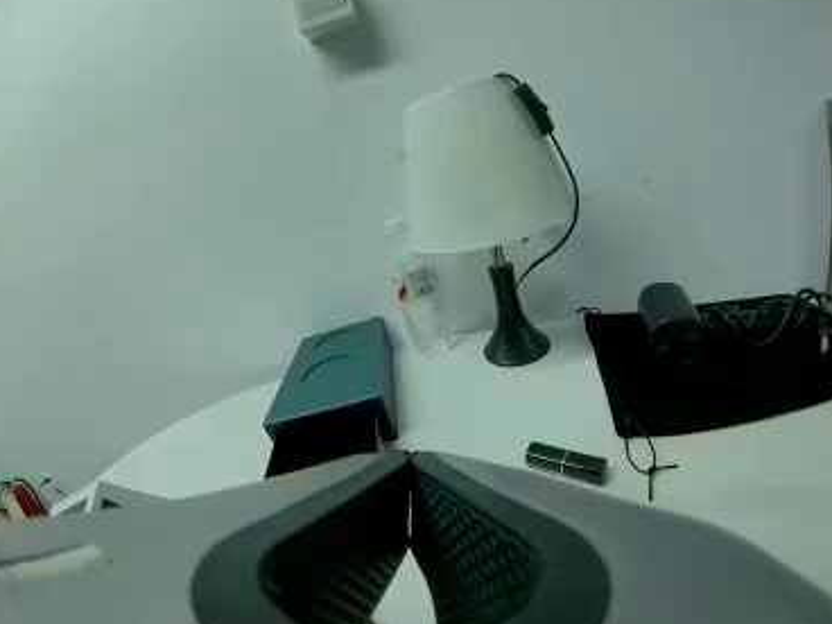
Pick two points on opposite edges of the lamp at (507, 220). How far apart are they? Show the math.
Real size ≈ 18.1 cm
Endpoints: (413, 230), (575, 214)
Size in the image = √((575 - 413)² + (230 - 214)²) = 163 px
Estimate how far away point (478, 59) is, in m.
0.464
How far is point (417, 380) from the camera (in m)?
0.504
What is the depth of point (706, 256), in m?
0.539
